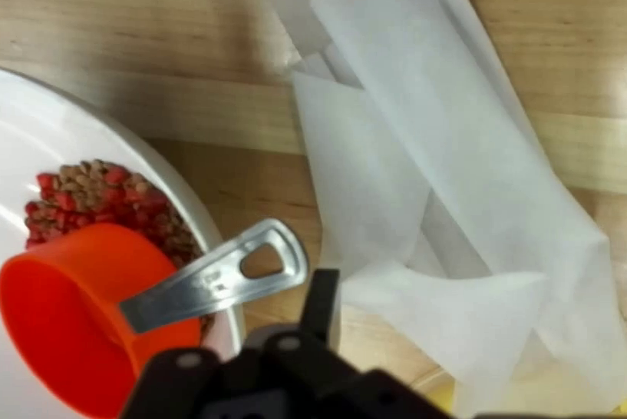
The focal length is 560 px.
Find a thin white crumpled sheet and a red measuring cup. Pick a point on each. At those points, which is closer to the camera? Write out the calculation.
Thin white crumpled sheet: at (466, 151), depth ≈ 20.6 cm
Red measuring cup: at (76, 319), depth ≈ 24.1 cm
Compare the depths: 20.6 < 24.1
Closer: thin white crumpled sheet
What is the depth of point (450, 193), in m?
0.210
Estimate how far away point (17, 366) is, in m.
0.252
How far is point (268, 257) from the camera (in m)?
0.166
